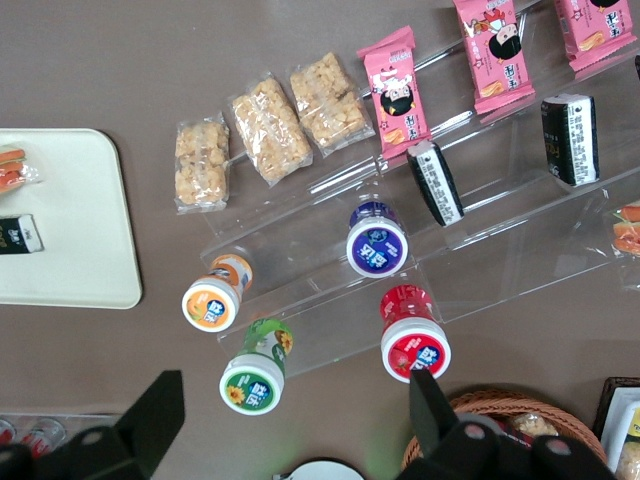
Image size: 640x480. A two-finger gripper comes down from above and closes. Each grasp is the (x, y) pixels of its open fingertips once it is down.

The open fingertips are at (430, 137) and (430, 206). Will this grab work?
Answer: No

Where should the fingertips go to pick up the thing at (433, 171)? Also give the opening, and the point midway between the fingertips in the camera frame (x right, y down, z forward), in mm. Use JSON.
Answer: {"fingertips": [[407, 192], [458, 170]], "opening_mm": 52, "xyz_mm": [106, -58, 378]}

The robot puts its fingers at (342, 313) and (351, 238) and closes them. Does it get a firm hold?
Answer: No

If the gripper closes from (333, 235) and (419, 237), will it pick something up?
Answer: Yes

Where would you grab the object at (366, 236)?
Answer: [[337, 243], [415, 235]]

